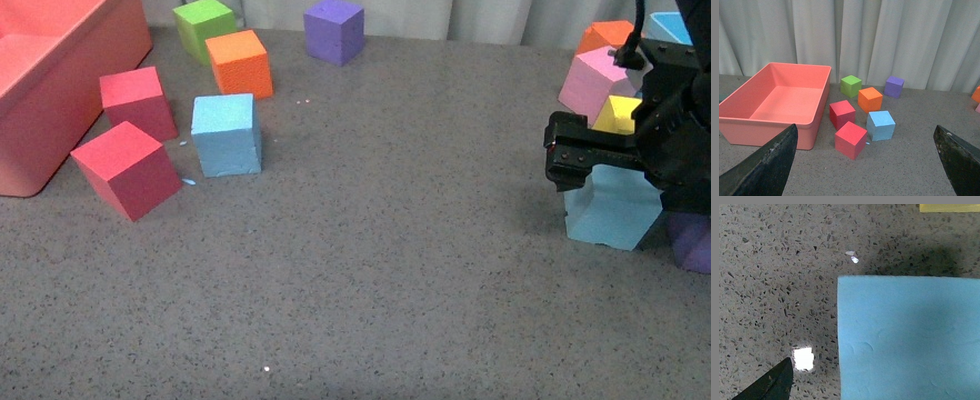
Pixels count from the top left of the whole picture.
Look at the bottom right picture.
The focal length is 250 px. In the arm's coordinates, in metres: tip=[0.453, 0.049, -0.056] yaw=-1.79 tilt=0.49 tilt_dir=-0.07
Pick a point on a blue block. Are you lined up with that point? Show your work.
Blue block: pixel (927, 362)
Going straight down, the gripper lands at: (887, 364)
Offset right in the picture ≈ 0.012 m
Offset up in the picture ≈ 0.008 m
Picture right, in the arm's axes = (cos(yaw), sin(yaw)) = (cos(-1.79), sin(-1.79)) = (-0.217, -0.976)
Picture up, in the arm's axes = (-sin(yaw), cos(yaw)) = (0.976, -0.217)
Move = offset right × picture right + offset up × picture up = 0.012 × (-0.217, -0.976) + 0.008 × (0.976, -0.217) = (0.005, -0.013) m
New position = tip + move = (0.453, 0.049) + (0.005, -0.013) = (0.458, 0.036) m
Length of the move = √(0.005² + (-0.013)²) = 0.014 m
Lined up (within 0.02 m)? 0.014 < 0.02, so yes
